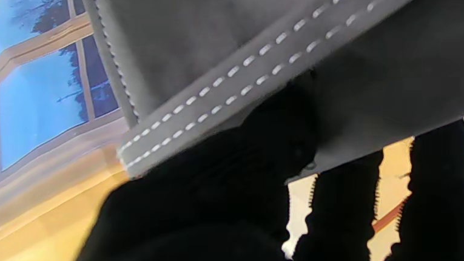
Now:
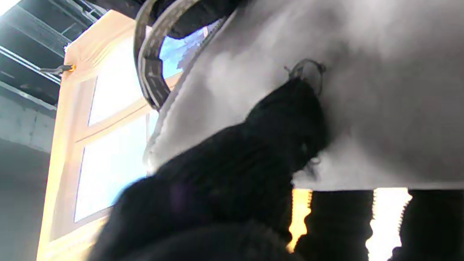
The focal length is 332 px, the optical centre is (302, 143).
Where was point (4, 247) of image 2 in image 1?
out of view
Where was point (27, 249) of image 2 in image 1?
out of view
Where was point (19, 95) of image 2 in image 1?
out of view
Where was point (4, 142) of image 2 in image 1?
out of view
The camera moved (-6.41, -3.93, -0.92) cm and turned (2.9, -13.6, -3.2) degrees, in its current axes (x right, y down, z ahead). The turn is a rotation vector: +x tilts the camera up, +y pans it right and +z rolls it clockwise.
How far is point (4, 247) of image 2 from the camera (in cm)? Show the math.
Same point in image 1: out of view, so can't triangulate
Depth by eye ≈ 202.9 cm
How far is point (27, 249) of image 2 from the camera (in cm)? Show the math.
Same point in image 1: out of view, so can't triangulate
Depth by eye ≈ 213.2 cm
